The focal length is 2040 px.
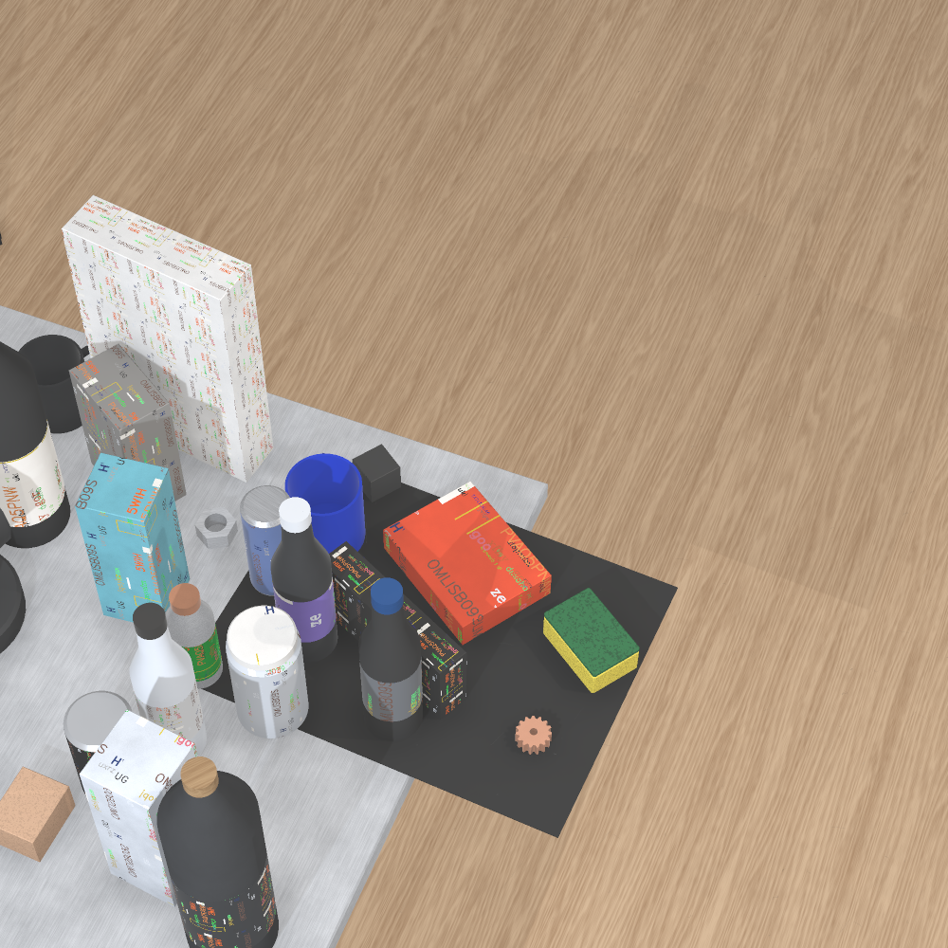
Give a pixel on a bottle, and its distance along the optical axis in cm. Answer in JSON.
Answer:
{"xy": [304, 581], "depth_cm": 199.1}

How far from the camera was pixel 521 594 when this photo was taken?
2.12 m

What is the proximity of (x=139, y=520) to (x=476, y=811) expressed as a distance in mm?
921

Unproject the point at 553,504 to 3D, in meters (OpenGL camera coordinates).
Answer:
(0.118, -0.046, -3.030)

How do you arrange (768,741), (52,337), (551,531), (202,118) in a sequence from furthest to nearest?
(202,118)
(551,531)
(768,741)
(52,337)

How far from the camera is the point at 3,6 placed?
3.68 metres

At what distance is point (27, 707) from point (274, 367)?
1188 mm

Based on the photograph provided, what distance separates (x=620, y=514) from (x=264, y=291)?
705 mm

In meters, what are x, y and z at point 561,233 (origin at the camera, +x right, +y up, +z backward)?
(0.145, 0.396, -3.355)

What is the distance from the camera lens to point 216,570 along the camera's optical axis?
7.138ft

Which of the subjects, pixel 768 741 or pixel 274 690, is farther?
pixel 768 741

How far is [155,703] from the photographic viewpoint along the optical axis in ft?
6.36

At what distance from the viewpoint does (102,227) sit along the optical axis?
2.06 m

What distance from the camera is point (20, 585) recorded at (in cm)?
212.5

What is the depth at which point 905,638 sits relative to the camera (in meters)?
2.90

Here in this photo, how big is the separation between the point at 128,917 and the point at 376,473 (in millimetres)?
546

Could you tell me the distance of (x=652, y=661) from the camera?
113.00 inches

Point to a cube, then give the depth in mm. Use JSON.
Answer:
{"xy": [378, 472], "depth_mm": 2205}

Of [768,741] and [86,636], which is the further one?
[768,741]
